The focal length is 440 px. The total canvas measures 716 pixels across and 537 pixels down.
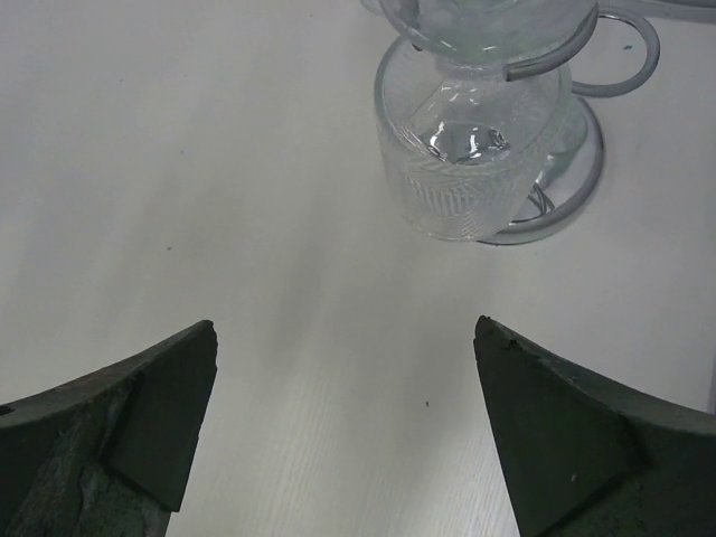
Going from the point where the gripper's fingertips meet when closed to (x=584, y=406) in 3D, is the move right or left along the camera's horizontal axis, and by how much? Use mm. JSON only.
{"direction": "right", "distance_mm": 46}

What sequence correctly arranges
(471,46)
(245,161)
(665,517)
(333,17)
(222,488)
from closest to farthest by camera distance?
(665,517)
(471,46)
(222,488)
(245,161)
(333,17)

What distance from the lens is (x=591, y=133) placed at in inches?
13.24

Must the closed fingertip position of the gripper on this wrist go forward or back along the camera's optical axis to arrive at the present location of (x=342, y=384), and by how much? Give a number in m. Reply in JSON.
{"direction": "forward", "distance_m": 0.170}

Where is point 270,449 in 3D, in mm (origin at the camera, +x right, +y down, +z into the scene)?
(-63, 127, 314)

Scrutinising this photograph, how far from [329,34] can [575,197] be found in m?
0.268

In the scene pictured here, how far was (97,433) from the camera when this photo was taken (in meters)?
0.079

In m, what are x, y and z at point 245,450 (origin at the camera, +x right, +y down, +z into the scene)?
(-0.082, 0.129, 0.317)

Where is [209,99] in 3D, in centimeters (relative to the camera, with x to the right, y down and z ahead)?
(-13.9, -16.3, 41.0)

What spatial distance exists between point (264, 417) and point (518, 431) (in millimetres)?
246

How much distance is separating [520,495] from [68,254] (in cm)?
41.4

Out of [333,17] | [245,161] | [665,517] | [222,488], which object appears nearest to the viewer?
[665,517]

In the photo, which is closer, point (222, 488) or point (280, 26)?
point (222, 488)

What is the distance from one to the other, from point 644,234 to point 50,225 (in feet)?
1.635

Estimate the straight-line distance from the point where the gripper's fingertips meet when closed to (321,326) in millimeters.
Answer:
188

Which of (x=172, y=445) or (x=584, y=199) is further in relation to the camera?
(x=584, y=199)

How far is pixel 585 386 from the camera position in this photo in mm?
90

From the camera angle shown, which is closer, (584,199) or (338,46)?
(584,199)

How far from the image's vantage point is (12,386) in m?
0.359

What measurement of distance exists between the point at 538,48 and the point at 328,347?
25.6cm

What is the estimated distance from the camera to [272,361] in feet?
1.089

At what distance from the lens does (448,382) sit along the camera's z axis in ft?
1.013

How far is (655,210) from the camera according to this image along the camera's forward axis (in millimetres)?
320

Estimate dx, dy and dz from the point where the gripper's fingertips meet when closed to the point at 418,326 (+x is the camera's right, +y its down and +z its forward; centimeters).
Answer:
(4.9, 1.9, 17.4)

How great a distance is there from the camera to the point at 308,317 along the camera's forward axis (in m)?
0.337

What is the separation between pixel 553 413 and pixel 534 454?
0.016 metres

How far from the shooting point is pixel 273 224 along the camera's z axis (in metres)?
0.364
